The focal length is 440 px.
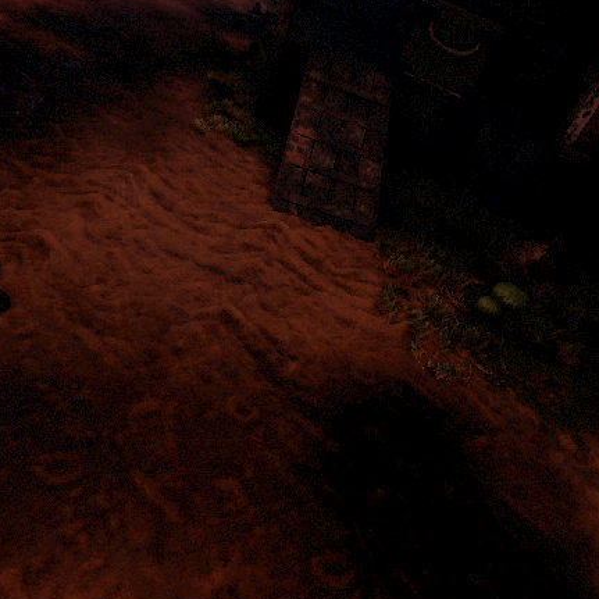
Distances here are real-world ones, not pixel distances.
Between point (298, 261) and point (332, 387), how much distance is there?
1338mm

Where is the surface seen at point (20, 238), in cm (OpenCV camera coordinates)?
(-192, -40, 313)

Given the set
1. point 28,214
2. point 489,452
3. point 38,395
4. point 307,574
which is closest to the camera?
point 307,574

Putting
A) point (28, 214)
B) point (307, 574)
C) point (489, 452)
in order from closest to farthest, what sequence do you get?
point (307, 574), point (489, 452), point (28, 214)

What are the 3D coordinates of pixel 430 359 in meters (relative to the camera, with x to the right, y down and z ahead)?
(1.04, 0.49, 3.50)

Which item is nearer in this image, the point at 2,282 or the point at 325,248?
the point at 2,282

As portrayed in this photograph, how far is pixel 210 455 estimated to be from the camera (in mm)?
2300

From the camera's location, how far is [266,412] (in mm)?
2637

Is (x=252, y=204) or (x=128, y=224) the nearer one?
(x=128, y=224)

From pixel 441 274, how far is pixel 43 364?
11.2 ft

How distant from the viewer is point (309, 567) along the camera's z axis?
2.00 meters

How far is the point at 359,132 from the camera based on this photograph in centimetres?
531

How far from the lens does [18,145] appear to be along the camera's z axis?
402cm

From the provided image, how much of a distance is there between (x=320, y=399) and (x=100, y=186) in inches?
105

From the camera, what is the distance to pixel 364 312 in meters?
3.71

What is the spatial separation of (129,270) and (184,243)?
58 centimetres

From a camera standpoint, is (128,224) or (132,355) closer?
(132,355)

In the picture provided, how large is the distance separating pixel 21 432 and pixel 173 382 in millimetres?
788

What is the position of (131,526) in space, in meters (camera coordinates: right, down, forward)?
(-0.76, 1.03, 1.91)

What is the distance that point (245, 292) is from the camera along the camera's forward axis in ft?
11.2

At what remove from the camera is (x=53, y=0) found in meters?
7.30

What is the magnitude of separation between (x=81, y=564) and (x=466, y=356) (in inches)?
121

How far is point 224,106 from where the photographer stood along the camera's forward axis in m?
6.02
